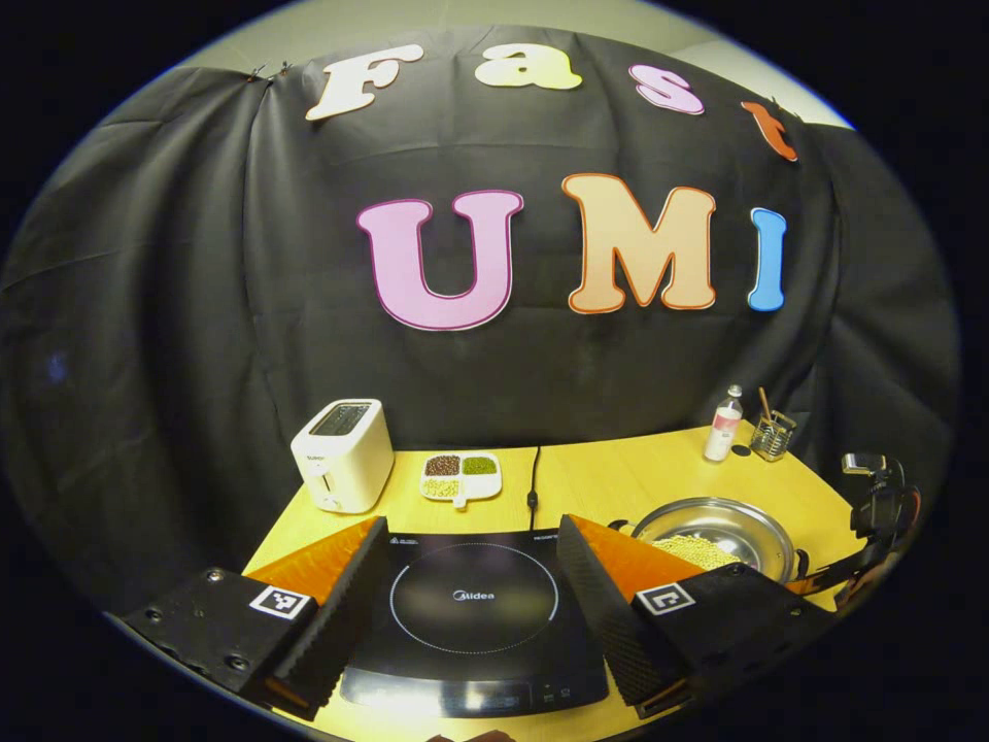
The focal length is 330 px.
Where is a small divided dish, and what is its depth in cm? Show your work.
Pixel: (458, 475)
Endpoints: (420, 483), (500, 478)
Span in the image = √((500 - 420)² + (483 - 478)²) = 80 px
True span ≈ 15.4 cm
Depth = focal length · true span / span in the image = 330 · 15.4 / 80 = 63.5 cm
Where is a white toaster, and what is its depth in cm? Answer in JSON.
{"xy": [340, 444], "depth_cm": 48.7}
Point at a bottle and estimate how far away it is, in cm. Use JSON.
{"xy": [729, 410], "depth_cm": 50.6}
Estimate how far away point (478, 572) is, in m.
0.344
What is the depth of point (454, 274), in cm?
57.5
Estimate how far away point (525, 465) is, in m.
0.648
